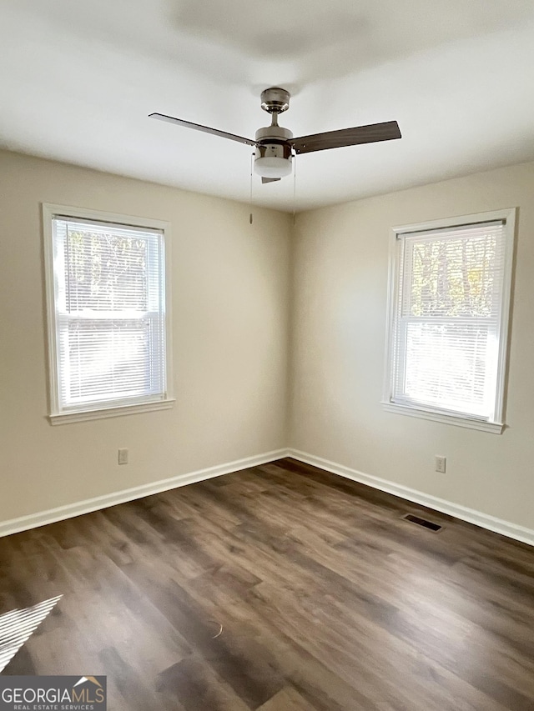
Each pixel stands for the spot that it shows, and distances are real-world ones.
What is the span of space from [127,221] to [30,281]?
841mm

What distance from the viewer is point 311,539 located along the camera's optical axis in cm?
296

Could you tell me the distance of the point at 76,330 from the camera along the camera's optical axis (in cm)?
319

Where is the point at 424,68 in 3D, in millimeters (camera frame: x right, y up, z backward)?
(643, 1173, -1806)

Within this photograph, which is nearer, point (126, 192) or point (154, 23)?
point (154, 23)

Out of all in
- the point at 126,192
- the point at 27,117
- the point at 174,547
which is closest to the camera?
the point at 27,117

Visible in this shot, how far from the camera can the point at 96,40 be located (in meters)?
1.65

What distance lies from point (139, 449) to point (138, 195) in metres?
2.02

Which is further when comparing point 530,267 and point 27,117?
point 530,267

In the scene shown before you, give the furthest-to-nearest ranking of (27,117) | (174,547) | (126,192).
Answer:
(126,192)
(174,547)
(27,117)

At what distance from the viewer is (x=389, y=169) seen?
3053 mm

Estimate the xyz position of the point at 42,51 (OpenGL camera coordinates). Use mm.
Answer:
(-878, 1189, -1725)

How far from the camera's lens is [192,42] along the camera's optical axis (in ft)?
5.43

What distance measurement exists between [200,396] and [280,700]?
251 centimetres

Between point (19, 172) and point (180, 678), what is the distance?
301 centimetres

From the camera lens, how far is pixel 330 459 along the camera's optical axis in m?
4.30

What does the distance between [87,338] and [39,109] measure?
1530mm

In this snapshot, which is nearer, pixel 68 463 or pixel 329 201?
pixel 68 463

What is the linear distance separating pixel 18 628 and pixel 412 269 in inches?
134

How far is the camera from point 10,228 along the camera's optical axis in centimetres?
288

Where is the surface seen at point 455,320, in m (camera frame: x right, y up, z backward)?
(1.40, 0.26, -3.29)

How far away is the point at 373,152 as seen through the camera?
273cm

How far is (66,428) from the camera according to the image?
3.20 meters
